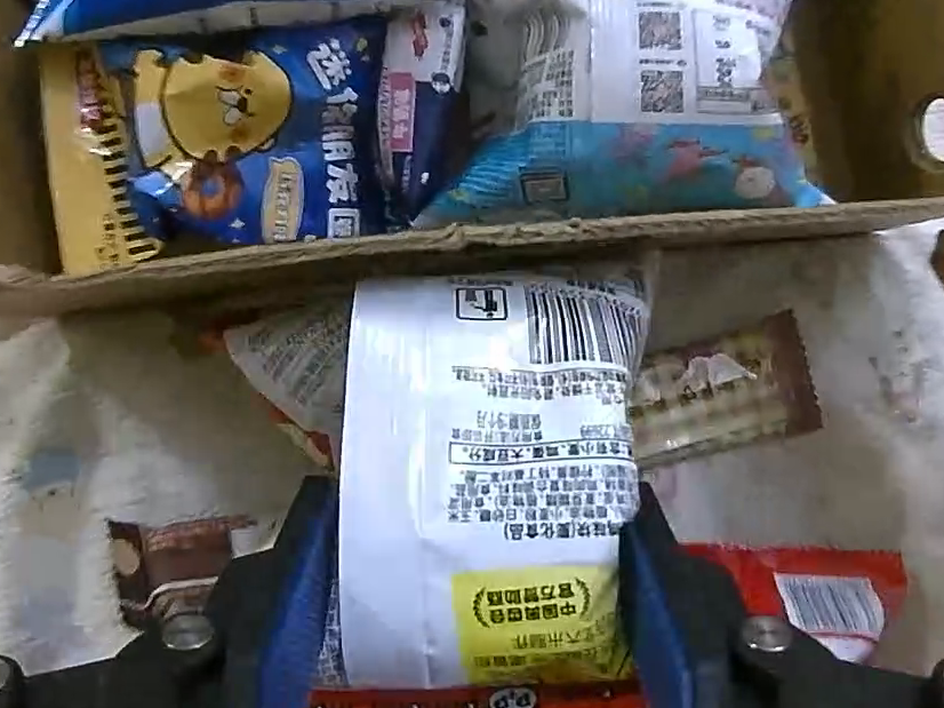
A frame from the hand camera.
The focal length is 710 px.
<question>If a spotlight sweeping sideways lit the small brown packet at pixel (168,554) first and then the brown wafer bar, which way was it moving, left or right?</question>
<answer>right</answer>
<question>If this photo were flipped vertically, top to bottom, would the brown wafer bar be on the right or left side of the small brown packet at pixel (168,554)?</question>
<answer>right</answer>
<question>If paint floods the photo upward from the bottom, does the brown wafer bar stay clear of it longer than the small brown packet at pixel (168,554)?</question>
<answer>yes</answer>
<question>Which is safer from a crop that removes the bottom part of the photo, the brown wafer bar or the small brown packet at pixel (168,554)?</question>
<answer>the brown wafer bar</answer>
